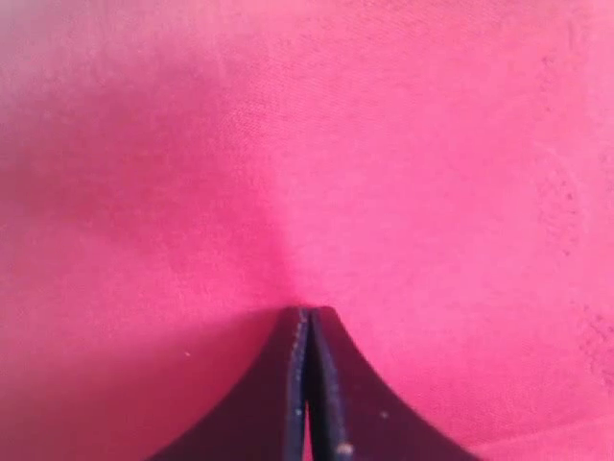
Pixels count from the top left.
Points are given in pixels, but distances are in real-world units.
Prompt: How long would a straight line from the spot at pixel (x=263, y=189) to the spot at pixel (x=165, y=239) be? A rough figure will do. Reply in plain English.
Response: Around 3 cm.

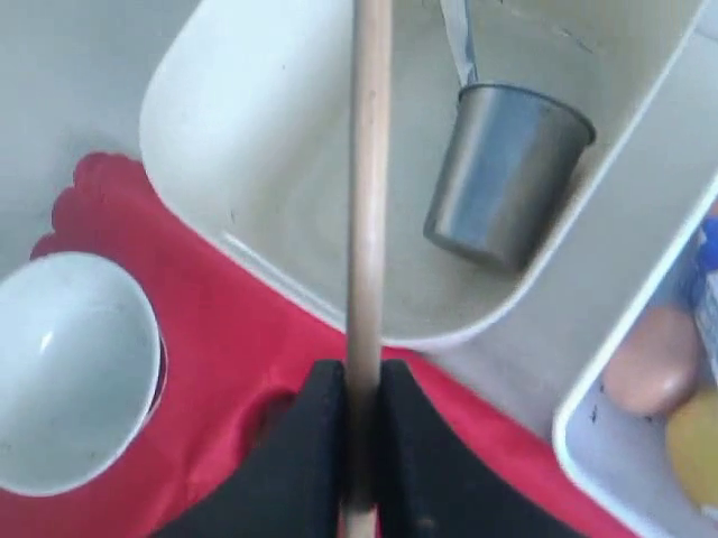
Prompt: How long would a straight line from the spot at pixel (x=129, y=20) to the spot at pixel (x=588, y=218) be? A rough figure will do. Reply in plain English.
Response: Around 37 cm.

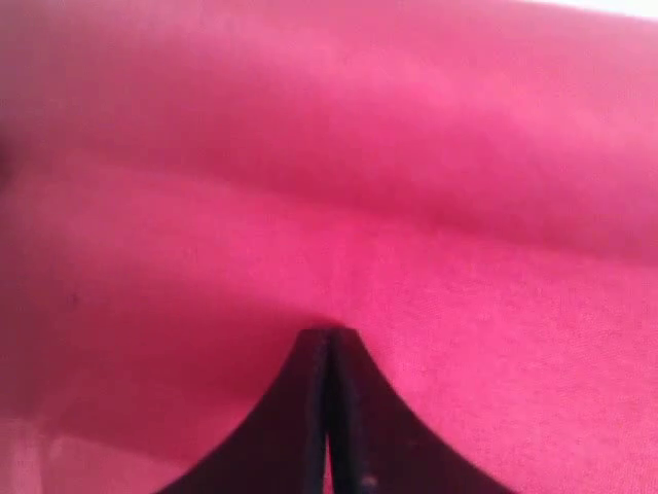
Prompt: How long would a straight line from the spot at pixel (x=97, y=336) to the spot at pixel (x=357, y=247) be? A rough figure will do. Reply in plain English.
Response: Around 7 cm.

